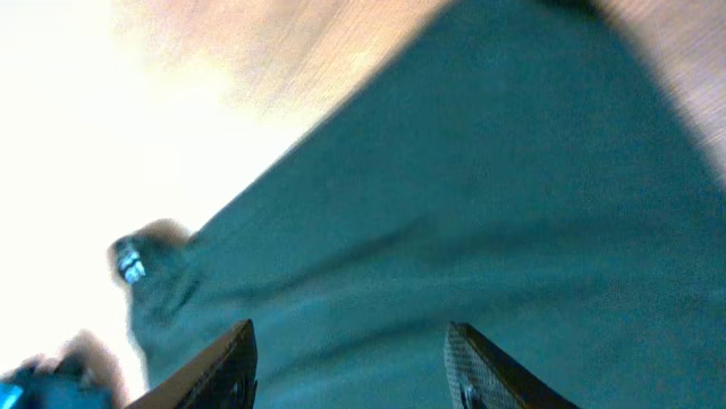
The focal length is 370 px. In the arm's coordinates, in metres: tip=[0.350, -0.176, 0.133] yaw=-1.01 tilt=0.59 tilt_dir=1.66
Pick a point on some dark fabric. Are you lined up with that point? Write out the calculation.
Dark fabric: pixel (497, 200)
Where the gripper would land: (487, 226)
Error right in the picture ≈ 0.004 m
Error up in the picture ≈ 0.016 m
Picture right, in the arm's axes = (cos(yaw), sin(yaw)) = (cos(-1.01), sin(-1.01)) = (0.532, -0.847)
Picture up, in the arm's axes = (-sin(yaw), cos(yaw)) = (0.847, 0.532)
Move = error right · picture right + error up · picture up = 0.004 · (0.532, -0.847) + 0.016 · (0.847, 0.532) = (0.016, 0.005) m
Target = tip + move = (0.350, -0.176) + (0.016, 0.005) = (0.366, -0.171) m
Length of the move = √(0.016² + 0.005²) = 0.017 m
Lined up (within 0.02 m)? 0.017 < 0.02, so yes
